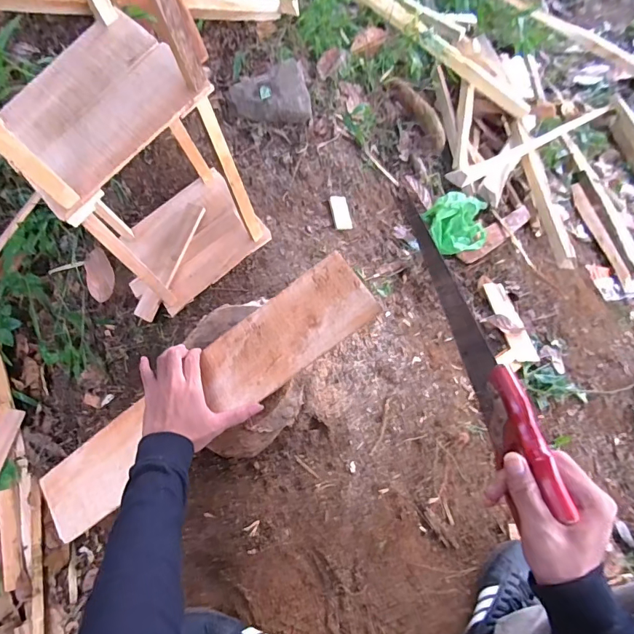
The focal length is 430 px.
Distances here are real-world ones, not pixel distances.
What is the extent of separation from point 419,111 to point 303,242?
529 millimetres

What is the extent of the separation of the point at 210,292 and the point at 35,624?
2.229ft

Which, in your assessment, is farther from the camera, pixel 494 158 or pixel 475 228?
pixel 494 158

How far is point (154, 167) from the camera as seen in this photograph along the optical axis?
0.893 m

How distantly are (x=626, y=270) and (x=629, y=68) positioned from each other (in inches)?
38.53

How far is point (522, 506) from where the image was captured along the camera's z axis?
349mm

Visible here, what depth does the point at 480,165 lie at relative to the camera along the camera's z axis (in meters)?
1.274

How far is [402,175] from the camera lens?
1124 millimetres

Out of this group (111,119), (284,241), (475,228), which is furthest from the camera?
(475,228)

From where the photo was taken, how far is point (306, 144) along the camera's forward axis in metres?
0.965

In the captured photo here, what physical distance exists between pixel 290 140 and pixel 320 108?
13.6cm

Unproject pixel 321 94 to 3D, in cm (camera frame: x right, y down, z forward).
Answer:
(0.4, -50.2, 102.8)

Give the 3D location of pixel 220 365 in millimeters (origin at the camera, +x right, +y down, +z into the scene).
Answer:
(-133, 68, 566)

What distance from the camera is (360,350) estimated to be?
0.782m

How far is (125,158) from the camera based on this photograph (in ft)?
1.682

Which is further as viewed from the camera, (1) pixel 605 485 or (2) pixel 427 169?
(2) pixel 427 169

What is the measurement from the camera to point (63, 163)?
515 millimetres

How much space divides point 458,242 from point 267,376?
2.237 ft

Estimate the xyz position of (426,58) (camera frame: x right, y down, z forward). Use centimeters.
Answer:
(30.2, -72.3, 130.6)

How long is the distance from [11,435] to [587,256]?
1480 millimetres

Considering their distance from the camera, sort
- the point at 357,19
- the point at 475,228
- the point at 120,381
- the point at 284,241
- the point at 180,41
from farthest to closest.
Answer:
the point at 357,19
the point at 475,228
the point at 284,241
the point at 120,381
the point at 180,41

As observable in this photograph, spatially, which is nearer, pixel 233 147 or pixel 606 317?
pixel 233 147

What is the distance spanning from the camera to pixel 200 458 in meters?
0.683
